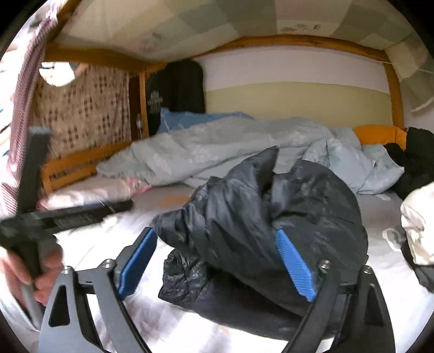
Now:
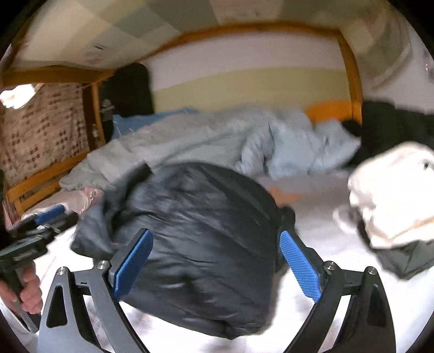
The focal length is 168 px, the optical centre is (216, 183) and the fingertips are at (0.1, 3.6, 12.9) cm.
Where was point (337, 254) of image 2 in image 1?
[388, 268]
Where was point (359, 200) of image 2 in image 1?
[409, 223]
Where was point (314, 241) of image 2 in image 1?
[370, 257]
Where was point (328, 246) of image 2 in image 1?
[380, 262]
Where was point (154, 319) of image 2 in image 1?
[232, 331]
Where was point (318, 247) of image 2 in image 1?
[371, 261]
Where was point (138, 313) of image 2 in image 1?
[213, 325]
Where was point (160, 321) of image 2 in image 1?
[240, 333]
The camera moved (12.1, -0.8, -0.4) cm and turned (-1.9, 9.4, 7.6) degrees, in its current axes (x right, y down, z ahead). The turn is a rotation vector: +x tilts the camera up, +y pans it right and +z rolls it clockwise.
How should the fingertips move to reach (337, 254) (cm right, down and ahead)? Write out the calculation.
In image 1: (388, 268)
Lens distortion: too large to triangulate
Estimated depth ≈ 23.1 cm
Right of the camera ≈ 22.4 cm
Down from the camera ≈ 13.2 cm
From the fingertips = (right, down, depth) - fingertips = (22.4, 13.2, 23.1) - (0.1, 3.6, 12.9) = (22.3, 9.6, 10.2) cm
Between the fingers? no
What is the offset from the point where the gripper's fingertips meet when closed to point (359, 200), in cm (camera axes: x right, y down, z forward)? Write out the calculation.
In image 1: (409, 223)
Lens distortion: too large to triangulate
Estimated depth ≈ 21.5 cm
Right of the camera ≈ 25.2 cm
Down from the camera ≈ 3.1 cm
From the fingertips = (right, down, depth) - fingertips = (25.2, 3.1, 21.5) - (0.1, 3.6, 12.9) = (25.1, -0.5, 8.6) cm
Between the fingers? no
